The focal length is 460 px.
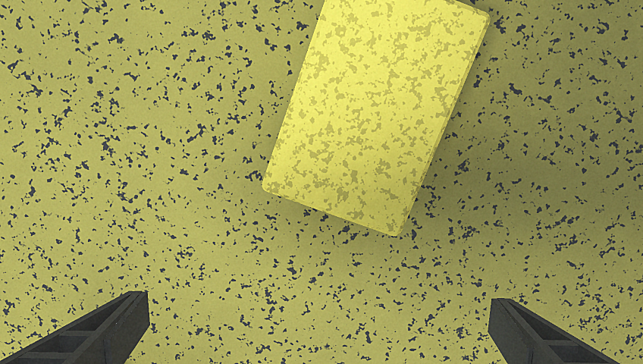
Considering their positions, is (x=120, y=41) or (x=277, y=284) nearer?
(x=120, y=41)

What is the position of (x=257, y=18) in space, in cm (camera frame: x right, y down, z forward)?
(-2.8, -7.2, 20.4)

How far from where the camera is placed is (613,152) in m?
0.216

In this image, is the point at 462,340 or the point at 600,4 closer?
the point at 600,4

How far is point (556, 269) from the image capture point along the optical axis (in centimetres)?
22.8

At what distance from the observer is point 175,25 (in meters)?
0.205

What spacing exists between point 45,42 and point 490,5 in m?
0.198

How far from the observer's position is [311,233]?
0.739ft

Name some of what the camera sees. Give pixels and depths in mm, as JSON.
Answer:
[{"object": "sponge", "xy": [373, 106], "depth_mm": 176}]

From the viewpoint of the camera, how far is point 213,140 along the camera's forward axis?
216 mm

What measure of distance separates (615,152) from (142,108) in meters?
0.220

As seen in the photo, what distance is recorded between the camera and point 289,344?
23.8 cm

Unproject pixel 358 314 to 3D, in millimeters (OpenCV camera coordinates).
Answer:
(19, 67, 234)

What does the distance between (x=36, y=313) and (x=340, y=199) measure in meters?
0.172

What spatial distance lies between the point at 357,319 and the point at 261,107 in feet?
0.381

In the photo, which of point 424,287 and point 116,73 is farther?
point 424,287

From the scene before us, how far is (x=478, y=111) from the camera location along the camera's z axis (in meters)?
0.212

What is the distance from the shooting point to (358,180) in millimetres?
182
